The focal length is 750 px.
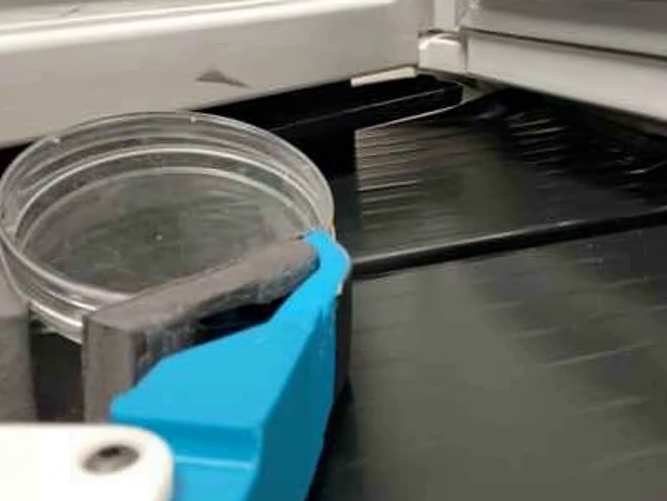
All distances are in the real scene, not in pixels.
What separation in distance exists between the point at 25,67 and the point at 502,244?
0.166m

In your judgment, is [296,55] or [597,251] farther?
[296,55]

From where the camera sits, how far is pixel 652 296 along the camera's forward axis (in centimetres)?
20.8

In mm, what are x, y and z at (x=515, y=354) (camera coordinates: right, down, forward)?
(45, 26, 187)

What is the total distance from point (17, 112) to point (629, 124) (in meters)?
0.258

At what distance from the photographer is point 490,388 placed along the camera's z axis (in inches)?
6.90

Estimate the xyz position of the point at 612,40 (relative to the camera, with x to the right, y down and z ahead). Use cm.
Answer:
(9.3, -7.0, 24.4)

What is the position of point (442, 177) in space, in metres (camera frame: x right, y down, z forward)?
(0.045, -0.030, 0.310)

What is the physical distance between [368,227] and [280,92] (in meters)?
0.079

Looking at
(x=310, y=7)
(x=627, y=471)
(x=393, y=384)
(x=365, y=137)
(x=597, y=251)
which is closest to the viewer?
(x=627, y=471)

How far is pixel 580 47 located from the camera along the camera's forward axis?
261 millimetres

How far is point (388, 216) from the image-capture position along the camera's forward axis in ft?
0.904

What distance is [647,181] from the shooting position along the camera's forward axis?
0.951 feet

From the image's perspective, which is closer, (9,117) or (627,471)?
(627,471)

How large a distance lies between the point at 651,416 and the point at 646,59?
126 mm

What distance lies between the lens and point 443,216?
27.2cm

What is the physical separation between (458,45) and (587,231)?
0.376ft

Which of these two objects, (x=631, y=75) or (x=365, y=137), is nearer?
(x=631, y=75)

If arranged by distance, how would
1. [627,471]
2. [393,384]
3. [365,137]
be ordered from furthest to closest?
[365,137], [393,384], [627,471]

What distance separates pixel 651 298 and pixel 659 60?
3.08 inches

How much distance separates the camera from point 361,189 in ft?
0.996

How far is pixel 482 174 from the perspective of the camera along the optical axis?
0.310 m

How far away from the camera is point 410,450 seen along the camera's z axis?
158mm
